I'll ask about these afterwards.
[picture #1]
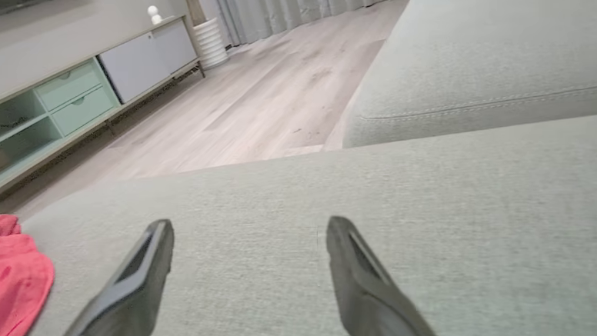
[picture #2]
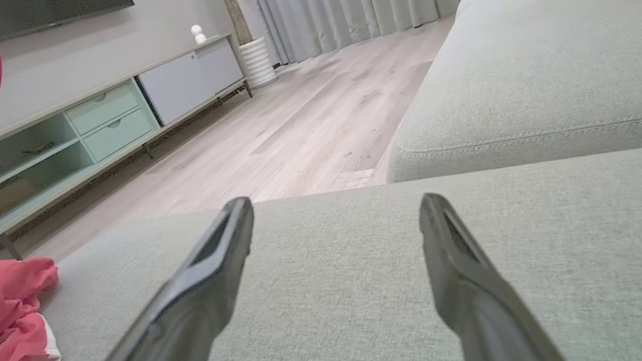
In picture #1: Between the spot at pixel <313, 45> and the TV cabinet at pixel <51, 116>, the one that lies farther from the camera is the spot at pixel <313, 45>.
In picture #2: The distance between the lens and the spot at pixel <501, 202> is 0.30 m.
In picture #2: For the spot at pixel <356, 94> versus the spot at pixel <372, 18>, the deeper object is the spot at pixel <372, 18>.
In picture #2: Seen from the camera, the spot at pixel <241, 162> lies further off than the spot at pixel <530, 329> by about 1.80 m.
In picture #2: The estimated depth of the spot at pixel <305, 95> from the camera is 2.56 m.
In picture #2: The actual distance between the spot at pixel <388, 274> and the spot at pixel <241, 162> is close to 1.66 m.
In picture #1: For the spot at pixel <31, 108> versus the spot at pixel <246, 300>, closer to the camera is the spot at pixel <246, 300>.
